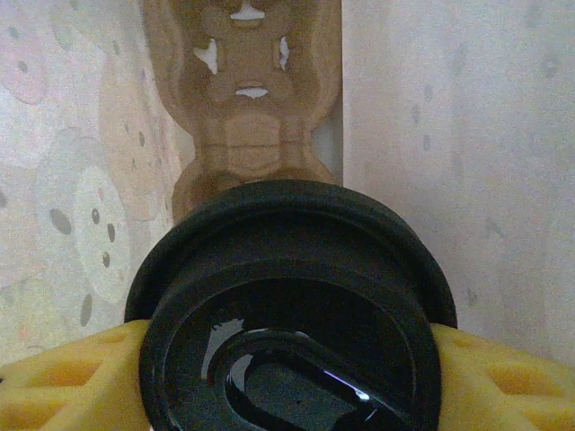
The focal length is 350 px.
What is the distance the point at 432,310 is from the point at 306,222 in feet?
0.13

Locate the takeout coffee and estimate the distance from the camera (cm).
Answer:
[287, 296], 7.1 cm

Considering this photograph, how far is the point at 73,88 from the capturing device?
0.12 meters

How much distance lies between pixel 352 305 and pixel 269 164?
16.1 centimetres

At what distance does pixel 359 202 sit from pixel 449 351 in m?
0.04

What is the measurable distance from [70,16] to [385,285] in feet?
0.44

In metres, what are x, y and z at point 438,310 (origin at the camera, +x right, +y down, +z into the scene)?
(0.038, 0.024, 0.087)

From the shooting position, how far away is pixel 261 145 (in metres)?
0.22

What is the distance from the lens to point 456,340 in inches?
3.18

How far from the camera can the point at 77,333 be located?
0.358ft

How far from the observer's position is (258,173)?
0.734ft

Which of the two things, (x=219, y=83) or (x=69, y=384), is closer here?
(x=69, y=384)

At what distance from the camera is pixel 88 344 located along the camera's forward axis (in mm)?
78

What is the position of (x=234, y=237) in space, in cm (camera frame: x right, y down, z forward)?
(-1.1, 0.5, 7.4)

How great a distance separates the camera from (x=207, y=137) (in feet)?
0.71

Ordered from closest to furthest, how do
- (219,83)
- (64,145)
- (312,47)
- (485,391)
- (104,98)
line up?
(485,391), (64,145), (104,98), (312,47), (219,83)

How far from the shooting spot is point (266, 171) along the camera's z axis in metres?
0.22

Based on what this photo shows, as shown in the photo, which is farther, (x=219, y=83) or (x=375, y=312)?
(x=219, y=83)
